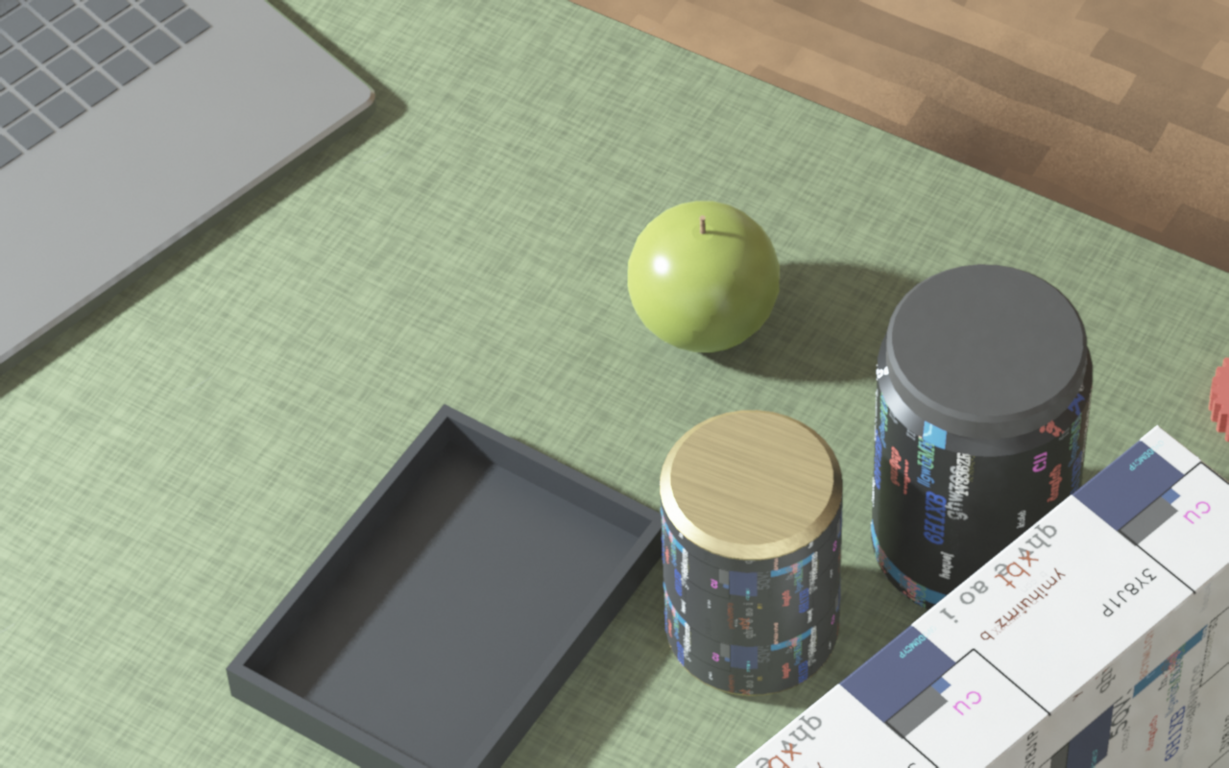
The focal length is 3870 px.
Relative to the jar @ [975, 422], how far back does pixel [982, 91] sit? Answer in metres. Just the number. 1.18
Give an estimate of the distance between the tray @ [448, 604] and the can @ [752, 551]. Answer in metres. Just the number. 0.17
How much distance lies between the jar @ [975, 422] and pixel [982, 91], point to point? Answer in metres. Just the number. 1.21
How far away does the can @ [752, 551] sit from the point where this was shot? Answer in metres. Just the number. 1.54
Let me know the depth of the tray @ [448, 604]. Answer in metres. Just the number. 1.66
